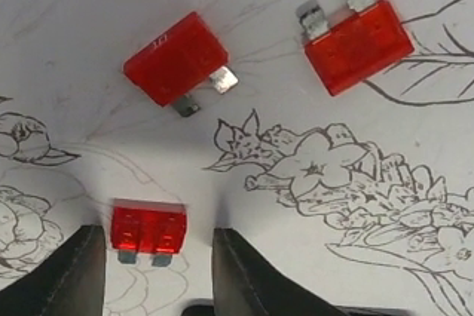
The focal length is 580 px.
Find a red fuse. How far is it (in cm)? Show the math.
Position in the image: (149, 230)
Endpoints: (110, 231), (184, 236)
Size in pixels = √((184 − 110)² + (236 − 231)²) = 74 px
Actual size ≈ 1.9 cm
Depth = focal length × actual size / size in pixels = 580 × 1.9 / 74 = 14.9 cm
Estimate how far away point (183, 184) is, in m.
0.14
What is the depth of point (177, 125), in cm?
13.3
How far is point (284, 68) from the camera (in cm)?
12.4
